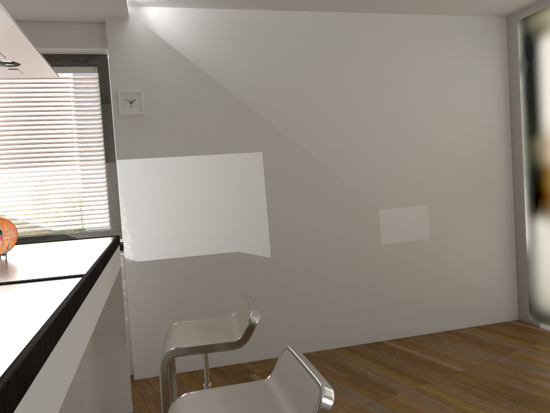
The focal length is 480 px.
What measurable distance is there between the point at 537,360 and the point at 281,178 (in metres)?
2.31

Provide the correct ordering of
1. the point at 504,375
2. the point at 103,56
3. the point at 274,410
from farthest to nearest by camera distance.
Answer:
the point at 103,56 → the point at 504,375 → the point at 274,410

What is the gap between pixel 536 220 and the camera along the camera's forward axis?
408 cm

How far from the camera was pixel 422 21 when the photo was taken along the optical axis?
4069 millimetres

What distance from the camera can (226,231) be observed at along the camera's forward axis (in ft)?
12.1

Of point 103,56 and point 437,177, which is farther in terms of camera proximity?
point 437,177

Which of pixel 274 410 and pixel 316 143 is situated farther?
pixel 316 143

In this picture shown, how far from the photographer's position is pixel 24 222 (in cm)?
362

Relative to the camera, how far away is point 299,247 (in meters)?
3.85

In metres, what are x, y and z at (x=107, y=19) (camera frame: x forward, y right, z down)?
(3.44, -1.21, -1.35)

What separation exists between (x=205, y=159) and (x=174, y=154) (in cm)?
24

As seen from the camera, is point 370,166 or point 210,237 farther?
point 370,166

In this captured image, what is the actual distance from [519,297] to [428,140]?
5.56ft

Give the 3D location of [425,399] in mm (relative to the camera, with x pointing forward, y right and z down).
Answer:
(2963, 937, 1198)

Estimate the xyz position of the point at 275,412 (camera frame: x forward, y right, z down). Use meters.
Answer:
(1.37, 0.00, 0.59)

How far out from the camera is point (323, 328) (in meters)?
3.93

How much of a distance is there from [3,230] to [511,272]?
408 cm

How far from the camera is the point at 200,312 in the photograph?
367 cm

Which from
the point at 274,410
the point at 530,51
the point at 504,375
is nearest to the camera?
the point at 274,410

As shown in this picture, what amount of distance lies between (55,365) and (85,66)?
3178 millimetres

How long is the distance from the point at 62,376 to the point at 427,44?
12.9 ft

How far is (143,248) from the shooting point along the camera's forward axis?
355 cm

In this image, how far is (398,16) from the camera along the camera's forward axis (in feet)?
13.2
